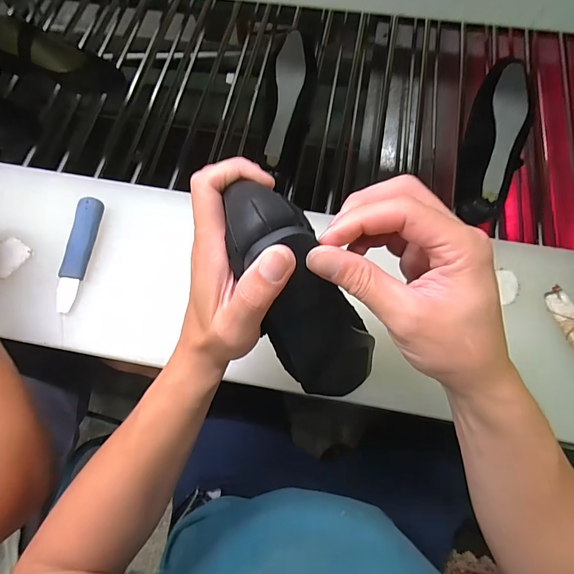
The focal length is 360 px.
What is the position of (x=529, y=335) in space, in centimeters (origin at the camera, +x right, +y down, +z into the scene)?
(29.6, 5.9, 44.3)

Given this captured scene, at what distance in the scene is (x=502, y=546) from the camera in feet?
0.908

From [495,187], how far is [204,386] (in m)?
0.495

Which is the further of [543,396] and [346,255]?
[543,396]

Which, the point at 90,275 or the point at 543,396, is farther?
the point at 90,275

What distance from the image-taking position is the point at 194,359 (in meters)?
0.277

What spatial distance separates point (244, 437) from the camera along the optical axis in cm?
53.5

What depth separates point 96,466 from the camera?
309mm

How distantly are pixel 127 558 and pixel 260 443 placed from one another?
246 mm

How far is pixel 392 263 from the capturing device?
0.284 meters

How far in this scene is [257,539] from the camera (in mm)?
372

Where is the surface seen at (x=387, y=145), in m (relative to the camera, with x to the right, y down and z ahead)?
(0.250, -0.352, 0.903)

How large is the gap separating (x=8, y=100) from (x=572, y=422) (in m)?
0.961

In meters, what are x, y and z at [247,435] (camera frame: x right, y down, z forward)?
(-0.059, 0.220, 0.537)

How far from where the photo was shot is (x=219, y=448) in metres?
0.528

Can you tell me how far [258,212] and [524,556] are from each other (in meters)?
0.308

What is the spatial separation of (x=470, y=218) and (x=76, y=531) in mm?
584

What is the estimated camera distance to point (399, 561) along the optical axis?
292 millimetres

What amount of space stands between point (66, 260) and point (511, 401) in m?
0.493

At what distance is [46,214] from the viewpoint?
490 mm

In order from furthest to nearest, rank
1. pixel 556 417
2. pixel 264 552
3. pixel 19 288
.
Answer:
pixel 19 288
pixel 556 417
pixel 264 552

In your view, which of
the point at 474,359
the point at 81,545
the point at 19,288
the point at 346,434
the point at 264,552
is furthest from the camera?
the point at 346,434

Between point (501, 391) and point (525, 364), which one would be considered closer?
point (501, 391)
